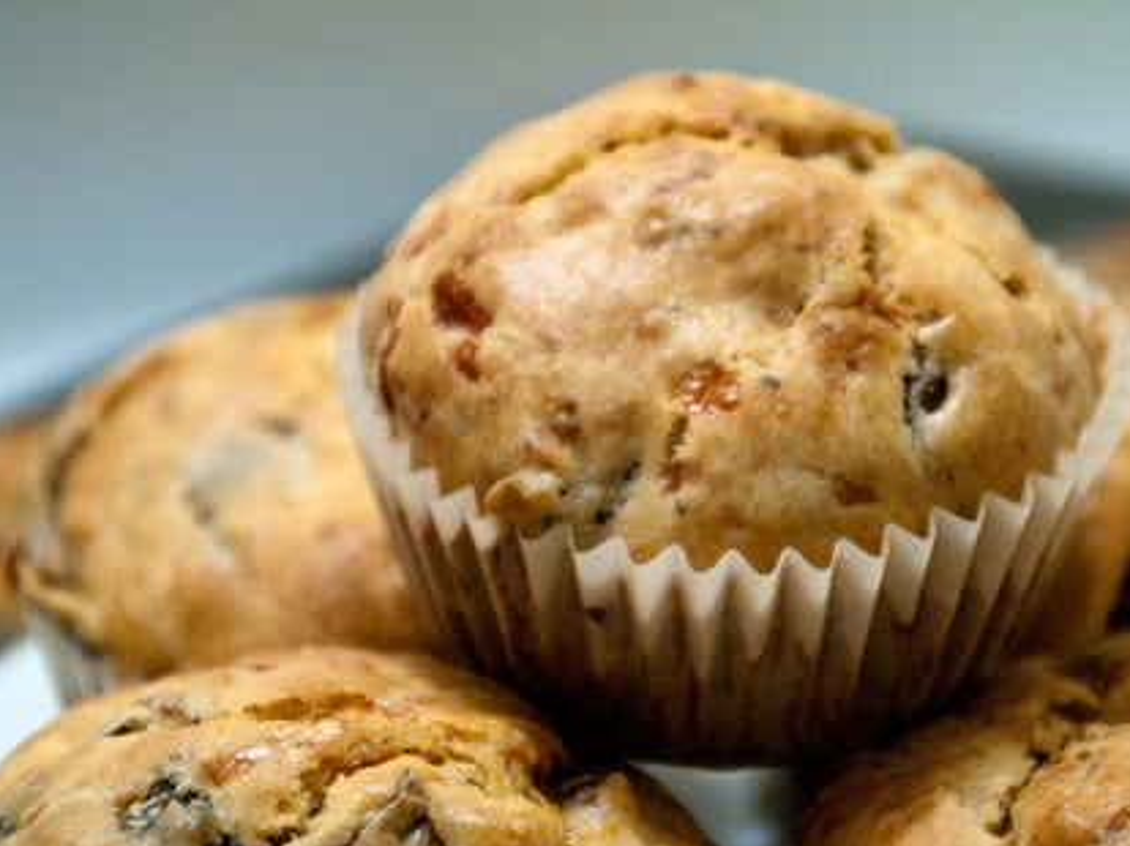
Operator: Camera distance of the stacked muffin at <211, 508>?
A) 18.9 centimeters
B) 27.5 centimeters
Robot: B
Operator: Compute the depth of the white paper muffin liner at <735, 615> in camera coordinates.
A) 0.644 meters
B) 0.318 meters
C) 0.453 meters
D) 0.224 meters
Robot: D
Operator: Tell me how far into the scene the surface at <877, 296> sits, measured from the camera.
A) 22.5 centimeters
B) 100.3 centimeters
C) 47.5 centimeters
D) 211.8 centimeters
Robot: A
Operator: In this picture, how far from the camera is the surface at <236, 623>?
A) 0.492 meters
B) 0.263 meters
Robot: B
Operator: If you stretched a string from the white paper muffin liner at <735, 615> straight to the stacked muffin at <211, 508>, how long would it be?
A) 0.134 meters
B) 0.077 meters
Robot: B
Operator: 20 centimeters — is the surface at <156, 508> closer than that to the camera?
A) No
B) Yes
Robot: A
